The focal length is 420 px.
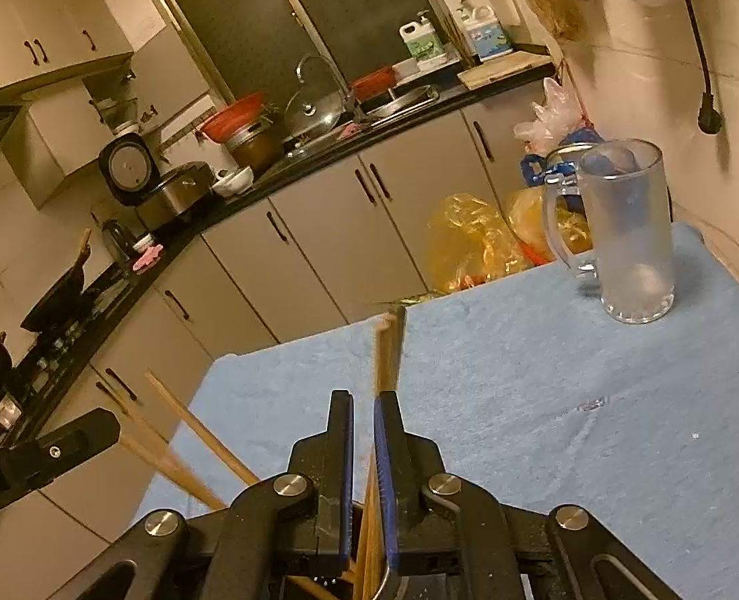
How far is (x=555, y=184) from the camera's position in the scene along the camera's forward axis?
1.076 feet

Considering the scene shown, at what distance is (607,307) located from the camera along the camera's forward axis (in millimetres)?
351

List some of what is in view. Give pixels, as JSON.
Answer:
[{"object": "glass mug", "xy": [630, 235]}]

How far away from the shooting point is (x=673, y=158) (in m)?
0.551

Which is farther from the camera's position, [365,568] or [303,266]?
[303,266]

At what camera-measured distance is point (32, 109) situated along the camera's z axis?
3.476ft

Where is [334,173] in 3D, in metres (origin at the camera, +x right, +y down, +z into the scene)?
(-0.114, -0.424, 1.338)

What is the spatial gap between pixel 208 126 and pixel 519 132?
1292 millimetres

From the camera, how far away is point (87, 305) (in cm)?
121.1

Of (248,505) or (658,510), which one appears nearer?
(248,505)

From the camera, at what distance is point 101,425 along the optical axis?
0.508 ft

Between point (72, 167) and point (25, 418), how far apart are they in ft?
3.284

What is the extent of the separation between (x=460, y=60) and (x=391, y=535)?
178.7 centimetres

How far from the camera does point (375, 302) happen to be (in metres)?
1.639

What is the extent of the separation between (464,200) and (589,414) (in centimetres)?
44.9

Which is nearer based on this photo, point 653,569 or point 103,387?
point 653,569

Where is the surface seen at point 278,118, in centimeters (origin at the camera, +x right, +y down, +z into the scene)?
(-40.7, -81.7, 170.8)

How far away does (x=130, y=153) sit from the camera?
1.496 metres
